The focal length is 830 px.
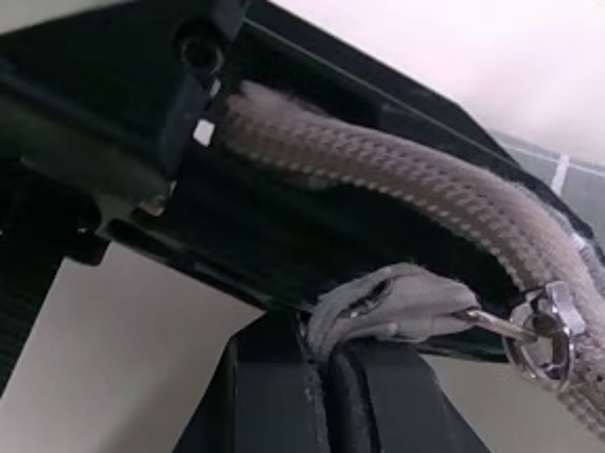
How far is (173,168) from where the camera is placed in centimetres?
8.3

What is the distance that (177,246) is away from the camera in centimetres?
10.0

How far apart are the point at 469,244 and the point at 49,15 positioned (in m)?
0.055

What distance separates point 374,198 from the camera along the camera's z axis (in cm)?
10.0

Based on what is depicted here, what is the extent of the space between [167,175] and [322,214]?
0.079ft

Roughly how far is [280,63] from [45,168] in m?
0.032

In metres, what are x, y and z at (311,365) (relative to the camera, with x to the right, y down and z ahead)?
(0.001, 0.013, 0.078)

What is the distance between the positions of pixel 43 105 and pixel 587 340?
0.058 m

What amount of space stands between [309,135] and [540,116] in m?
0.145

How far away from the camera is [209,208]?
0.098m

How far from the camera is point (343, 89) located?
10.3cm

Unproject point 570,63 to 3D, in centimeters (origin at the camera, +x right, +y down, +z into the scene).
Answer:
(7.5, -4.6, 24.7)

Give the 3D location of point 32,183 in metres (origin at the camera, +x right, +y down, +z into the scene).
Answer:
(-0.029, -0.005, 0.089)

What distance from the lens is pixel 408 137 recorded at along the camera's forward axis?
104 millimetres

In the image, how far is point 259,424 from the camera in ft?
0.221

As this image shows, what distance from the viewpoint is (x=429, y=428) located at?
0.227 ft

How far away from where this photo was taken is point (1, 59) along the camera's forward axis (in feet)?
0.241
